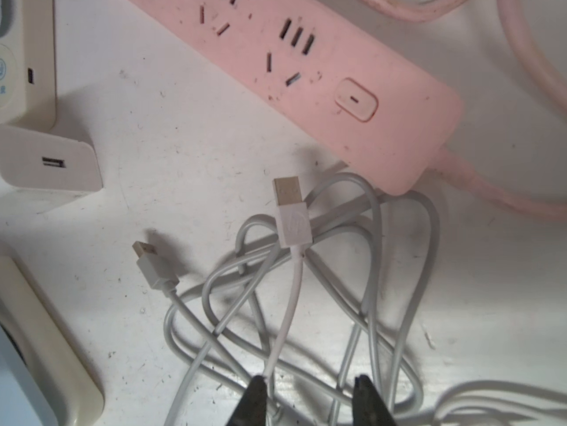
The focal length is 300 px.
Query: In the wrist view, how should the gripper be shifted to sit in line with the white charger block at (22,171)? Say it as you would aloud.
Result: left fifteen centimetres / up four centimetres
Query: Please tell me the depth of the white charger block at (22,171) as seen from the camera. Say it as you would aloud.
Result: fifteen centimetres
